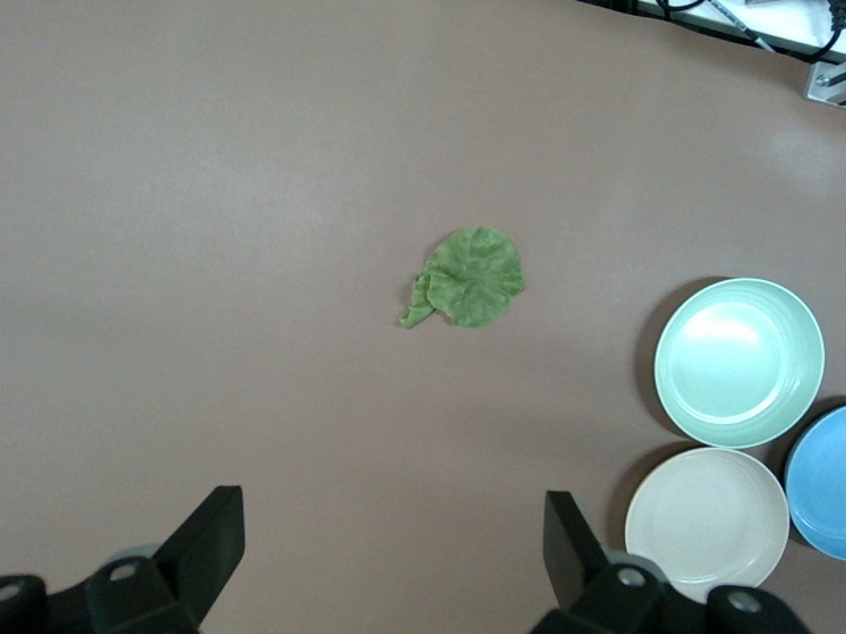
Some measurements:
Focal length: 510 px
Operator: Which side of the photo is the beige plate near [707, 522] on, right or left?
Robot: right
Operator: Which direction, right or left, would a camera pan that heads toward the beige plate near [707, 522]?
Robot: right
